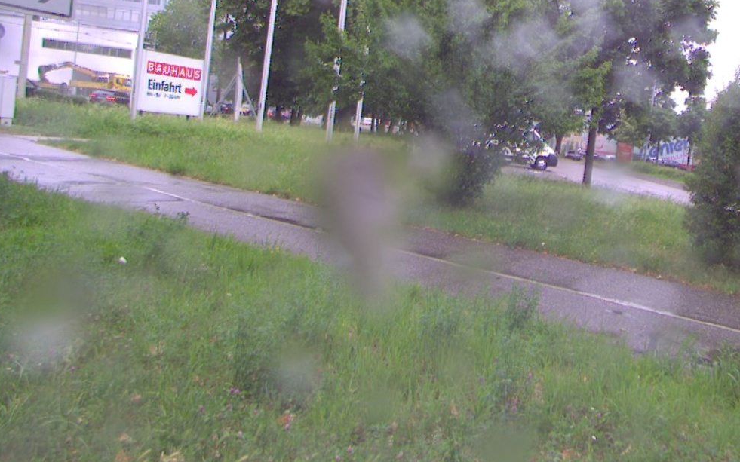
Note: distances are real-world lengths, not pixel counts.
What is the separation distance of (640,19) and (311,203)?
9.77m

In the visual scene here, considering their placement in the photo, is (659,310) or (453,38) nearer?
(659,310)

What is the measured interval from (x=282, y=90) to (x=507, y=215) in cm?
4187

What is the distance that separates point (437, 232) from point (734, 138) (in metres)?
4.47

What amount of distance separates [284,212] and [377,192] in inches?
120

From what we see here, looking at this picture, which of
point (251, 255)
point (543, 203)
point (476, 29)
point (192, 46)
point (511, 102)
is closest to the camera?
point (251, 255)

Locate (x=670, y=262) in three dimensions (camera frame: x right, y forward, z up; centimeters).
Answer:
(407, 969, -45)

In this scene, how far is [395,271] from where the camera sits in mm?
8098

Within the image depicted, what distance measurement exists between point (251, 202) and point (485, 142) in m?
4.17

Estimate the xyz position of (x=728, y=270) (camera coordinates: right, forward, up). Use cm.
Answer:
(471, 924, -53)

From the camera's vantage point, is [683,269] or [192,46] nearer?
[192,46]

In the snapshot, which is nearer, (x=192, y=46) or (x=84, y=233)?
(x=84, y=233)

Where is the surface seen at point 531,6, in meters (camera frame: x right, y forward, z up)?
(2.55, 11.42, 3.44)

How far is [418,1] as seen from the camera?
12.6m

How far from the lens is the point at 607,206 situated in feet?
44.5

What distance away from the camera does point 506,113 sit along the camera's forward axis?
12.8 meters

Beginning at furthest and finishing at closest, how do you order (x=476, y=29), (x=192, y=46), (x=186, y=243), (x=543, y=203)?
(x=543, y=203)
(x=476, y=29)
(x=192, y=46)
(x=186, y=243)

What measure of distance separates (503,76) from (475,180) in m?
2.13

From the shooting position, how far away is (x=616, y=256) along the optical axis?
969 cm

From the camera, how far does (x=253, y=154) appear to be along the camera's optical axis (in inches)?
693

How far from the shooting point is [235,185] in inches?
558

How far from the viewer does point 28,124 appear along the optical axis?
2399 cm

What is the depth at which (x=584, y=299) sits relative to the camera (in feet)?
24.3
